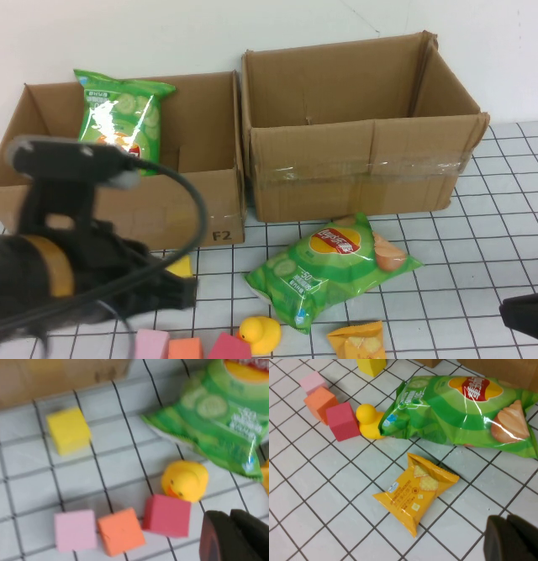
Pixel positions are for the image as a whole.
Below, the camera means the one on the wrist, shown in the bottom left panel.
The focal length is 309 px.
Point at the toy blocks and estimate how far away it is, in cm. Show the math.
Position in the image: (118, 527)
Opposite edges: (101, 539), (140, 525)
Span in pixels = sqrt((140 - 101)**2 + (539 - 525)**2) = 41 px
True span ~ 4.0 cm
Depth = focal length * true span / span in pixels = 309 * 4.0 / 41 = 30.1 cm
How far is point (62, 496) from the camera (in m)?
0.340
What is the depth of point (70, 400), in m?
0.381
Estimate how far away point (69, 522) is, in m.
0.295
